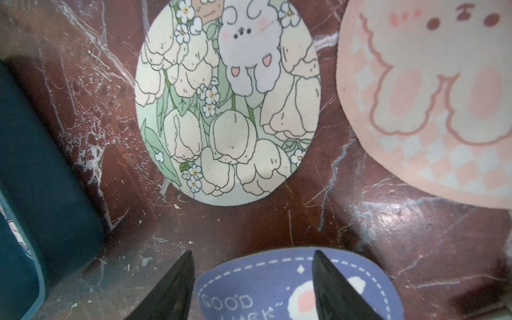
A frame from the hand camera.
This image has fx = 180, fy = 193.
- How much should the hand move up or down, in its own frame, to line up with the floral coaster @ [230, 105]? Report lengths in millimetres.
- Up: 56 mm.
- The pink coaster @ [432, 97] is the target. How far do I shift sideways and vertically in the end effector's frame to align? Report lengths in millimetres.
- Right: 109 mm and up: 70 mm.
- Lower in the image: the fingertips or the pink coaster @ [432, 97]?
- The fingertips.
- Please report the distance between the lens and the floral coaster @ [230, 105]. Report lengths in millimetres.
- 155 mm.
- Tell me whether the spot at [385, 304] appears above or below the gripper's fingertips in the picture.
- Below.
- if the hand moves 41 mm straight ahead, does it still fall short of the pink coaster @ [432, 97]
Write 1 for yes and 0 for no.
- 1
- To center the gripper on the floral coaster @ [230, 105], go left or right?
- Left.
